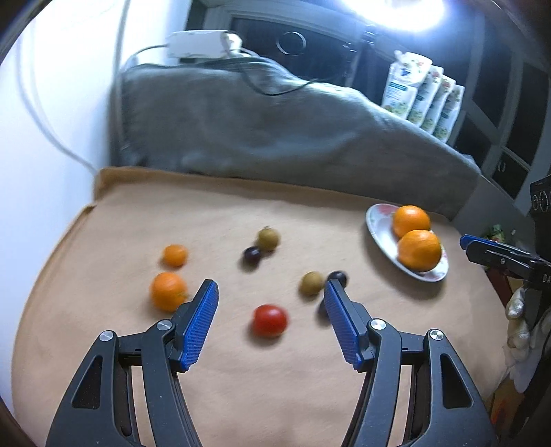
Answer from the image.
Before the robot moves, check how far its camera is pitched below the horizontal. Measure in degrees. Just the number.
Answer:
40
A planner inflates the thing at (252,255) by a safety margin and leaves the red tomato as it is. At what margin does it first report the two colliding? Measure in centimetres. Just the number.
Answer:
6.0
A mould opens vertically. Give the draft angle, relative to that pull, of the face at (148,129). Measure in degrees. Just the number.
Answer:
7
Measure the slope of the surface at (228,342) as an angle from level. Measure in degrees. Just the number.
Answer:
0
